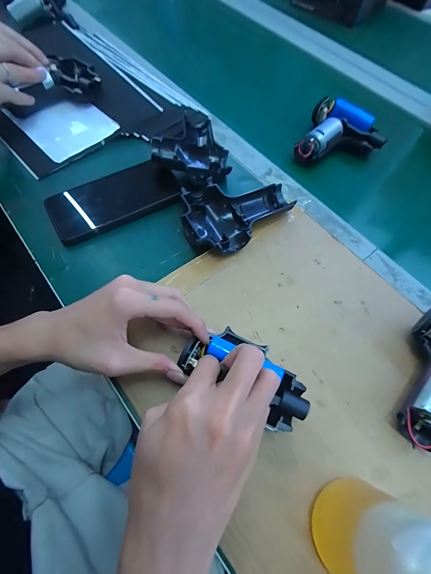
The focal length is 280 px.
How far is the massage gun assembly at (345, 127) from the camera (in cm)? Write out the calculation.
Opposite edges: (294, 144), (385, 144)
True size ≈ 13.8 cm
Size in pixels = 385 − 294 = 91 px
Depth = focal length × true size ÷ size in pixels = 280 × 13.8 ÷ 91 = 42.5 cm
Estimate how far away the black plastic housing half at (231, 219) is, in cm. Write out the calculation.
Opposite edges: (183, 201), (295, 201)
True size ≈ 14.0 cm
Size in pixels = 295 − 183 = 112 px
Depth = focal length × true size ÷ size in pixels = 280 × 14.0 ÷ 112 = 35.0 cm
